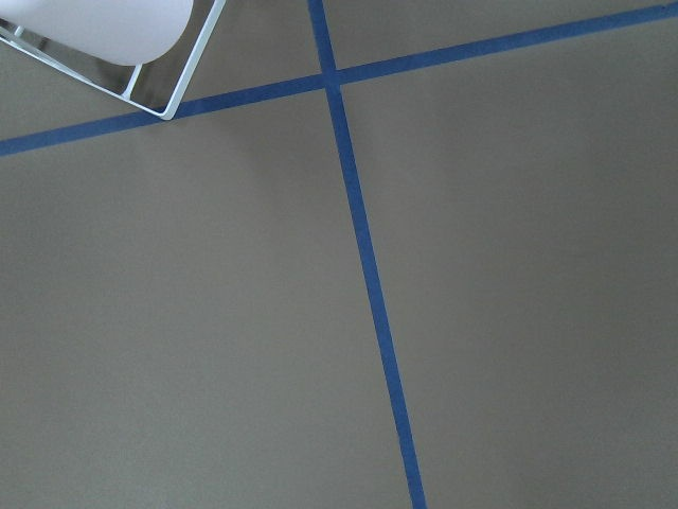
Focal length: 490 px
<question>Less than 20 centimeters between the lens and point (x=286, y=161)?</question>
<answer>nope</answer>
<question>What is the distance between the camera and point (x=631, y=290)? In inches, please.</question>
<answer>roughly 13.7 inches</answer>
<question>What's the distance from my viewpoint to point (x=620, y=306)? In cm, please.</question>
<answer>roughly 34.9 centimeters</answer>
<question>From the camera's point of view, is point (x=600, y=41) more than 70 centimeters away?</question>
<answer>nope</answer>
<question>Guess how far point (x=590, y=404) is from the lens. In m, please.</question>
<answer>roughly 0.354 meters</answer>
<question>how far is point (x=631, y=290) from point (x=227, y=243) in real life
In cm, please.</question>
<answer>roughly 28.6 centimeters</answer>
